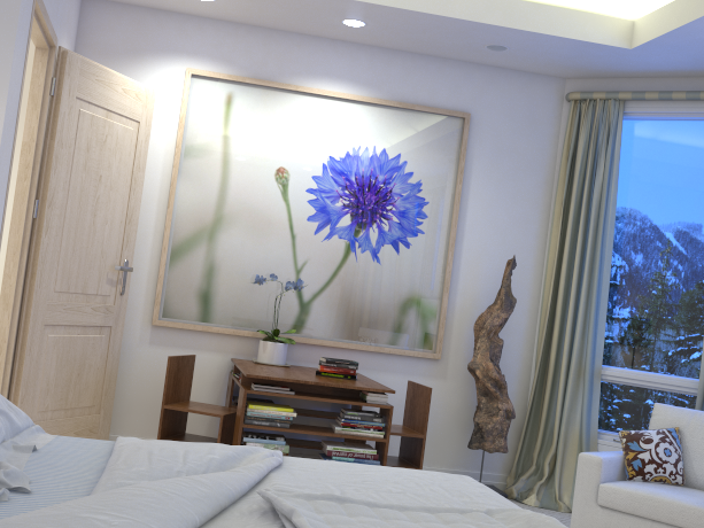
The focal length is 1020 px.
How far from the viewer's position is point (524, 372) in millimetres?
6104

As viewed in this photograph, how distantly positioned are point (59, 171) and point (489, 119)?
2594 mm

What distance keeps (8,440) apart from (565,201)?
4.05 metres

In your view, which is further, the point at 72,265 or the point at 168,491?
the point at 72,265

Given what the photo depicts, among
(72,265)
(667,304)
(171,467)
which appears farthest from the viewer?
(667,304)

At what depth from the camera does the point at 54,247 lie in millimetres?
4817

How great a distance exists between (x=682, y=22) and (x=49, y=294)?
3.27 metres

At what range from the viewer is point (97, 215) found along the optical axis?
513 cm

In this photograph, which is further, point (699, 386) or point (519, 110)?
point (519, 110)

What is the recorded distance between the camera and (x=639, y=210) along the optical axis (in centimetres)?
594

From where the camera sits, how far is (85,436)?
17.2 feet

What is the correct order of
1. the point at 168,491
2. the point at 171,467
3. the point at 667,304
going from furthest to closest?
the point at 667,304
the point at 171,467
the point at 168,491

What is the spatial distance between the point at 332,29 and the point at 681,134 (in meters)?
2.08

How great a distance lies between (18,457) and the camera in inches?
104

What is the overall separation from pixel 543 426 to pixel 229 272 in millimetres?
2025

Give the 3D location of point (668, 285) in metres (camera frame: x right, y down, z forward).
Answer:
(1.79, 0.12, 5.81)

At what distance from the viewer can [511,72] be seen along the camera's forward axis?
6.10 metres

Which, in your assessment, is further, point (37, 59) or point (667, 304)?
point (667, 304)

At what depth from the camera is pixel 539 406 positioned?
19.8ft

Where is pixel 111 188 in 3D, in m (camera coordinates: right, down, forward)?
(-1.25, -0.39, 5.23)

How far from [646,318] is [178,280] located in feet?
8.74

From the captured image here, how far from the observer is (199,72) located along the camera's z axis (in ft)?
18.7

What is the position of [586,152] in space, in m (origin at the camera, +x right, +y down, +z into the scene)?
(1.37, -0.66, 5.99)
